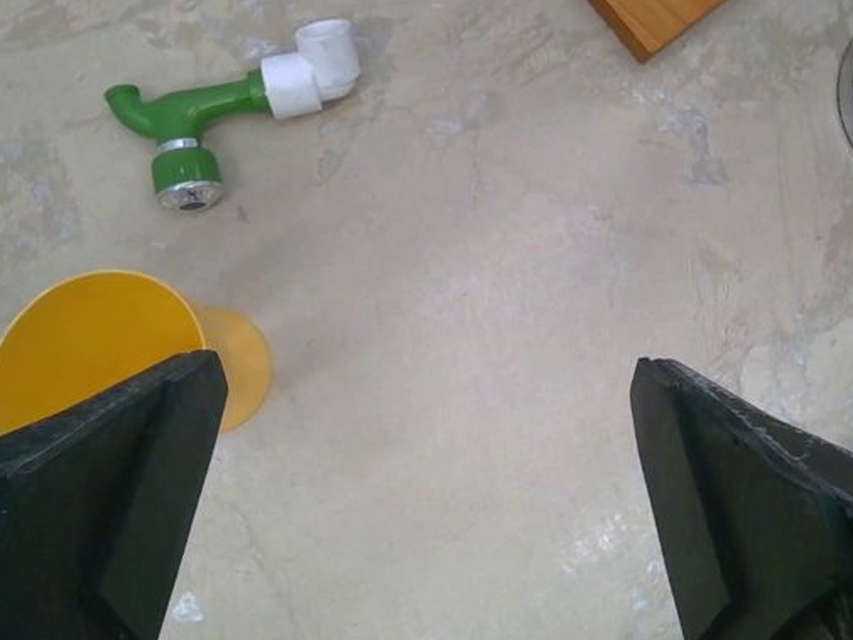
Suppose two grippers wait at opposite side edges of the image. Which one, left or right, has the shorter reach to the yellow cup? -> left
If something struck the yellow cup on its left as seen in the photo, would the yellow cup move toward the edge or the middle of the frame? -> the middle
